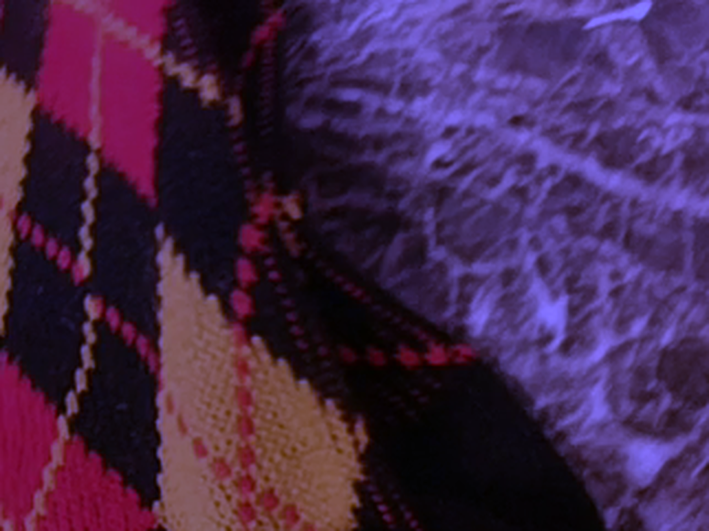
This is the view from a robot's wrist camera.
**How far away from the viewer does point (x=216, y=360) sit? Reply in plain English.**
The range from the camera to point (x=216, y=360) is 0.085 meters.

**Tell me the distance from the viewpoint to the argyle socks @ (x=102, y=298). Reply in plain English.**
The argyle socks @ (x=102, y=298) has a depth from the camera of 0.095 meters.

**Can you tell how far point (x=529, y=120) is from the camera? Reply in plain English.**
In camera coordinates, point (x=529, y=120) has a depth of 0.092 meters.

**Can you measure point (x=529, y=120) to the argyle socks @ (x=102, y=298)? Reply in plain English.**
The distance separating point (x=529, y=120) and the argyle socks @ (x=102, y=298) is roughly 0.059 meters.

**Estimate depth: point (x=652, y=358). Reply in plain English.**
Looking through the camera, point (x=652, y=358) is about 0.084 meters away.

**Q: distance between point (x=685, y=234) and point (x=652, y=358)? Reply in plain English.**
The distance separating point (x=685, y=234) and point (x=652, y=358) is roughly 0.015 meters.

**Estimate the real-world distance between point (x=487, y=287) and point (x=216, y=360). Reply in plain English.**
From point (x=487, y=287) to point (x=216, y=360) it is 0.034 meters.

